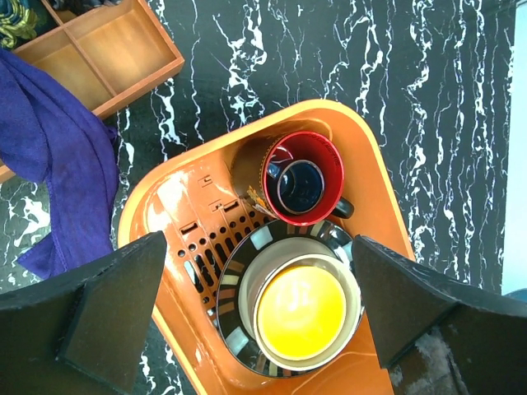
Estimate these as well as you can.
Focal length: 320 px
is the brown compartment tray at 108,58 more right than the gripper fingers no
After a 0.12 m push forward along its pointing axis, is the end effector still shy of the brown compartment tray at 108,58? yes
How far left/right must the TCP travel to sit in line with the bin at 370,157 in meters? 0.117 right
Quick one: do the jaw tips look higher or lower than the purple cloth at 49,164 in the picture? lower
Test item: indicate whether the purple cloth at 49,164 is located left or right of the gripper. left
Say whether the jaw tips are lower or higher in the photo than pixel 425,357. higher
